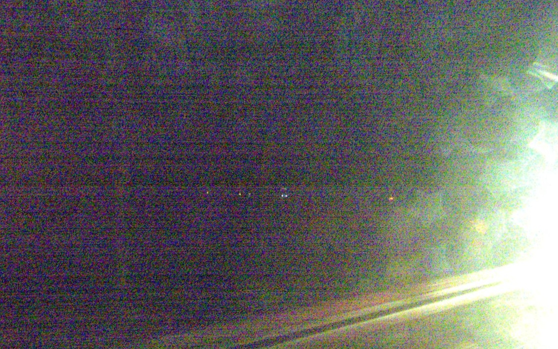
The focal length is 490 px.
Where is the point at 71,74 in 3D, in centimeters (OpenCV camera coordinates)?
(-260, -121, 615)

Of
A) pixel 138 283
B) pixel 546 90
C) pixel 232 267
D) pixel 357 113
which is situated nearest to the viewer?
pixel 232 267

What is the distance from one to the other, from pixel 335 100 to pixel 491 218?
20.1m

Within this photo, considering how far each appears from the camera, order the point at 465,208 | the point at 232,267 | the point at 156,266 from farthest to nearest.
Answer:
the point at 465,208
the point at 232,267
the point at 156,266

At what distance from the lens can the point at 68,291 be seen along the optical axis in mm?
25455

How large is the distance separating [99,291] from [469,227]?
1967 cm

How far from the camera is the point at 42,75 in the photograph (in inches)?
195

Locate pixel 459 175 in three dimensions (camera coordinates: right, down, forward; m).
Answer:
(4.92, 0.04, 13.53)

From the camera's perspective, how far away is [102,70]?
6.77 m

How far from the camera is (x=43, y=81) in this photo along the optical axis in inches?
188

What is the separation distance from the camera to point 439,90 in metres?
24.7

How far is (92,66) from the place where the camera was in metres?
5.78

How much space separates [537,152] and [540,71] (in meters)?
4.48

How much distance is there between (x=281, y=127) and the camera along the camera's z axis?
153 ft

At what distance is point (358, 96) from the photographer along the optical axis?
1264 inches

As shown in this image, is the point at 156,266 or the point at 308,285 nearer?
the point at 156,266

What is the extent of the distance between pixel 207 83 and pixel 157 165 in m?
61.5

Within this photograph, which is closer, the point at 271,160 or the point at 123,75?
the point at 123,75

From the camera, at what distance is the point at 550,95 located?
25957mm

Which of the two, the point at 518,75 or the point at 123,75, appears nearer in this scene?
the point at 123,75

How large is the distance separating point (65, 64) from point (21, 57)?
2.93 ft

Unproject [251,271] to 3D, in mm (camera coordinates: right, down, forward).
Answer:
(-448, 1513, 7907)

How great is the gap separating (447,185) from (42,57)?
10919 millimetres
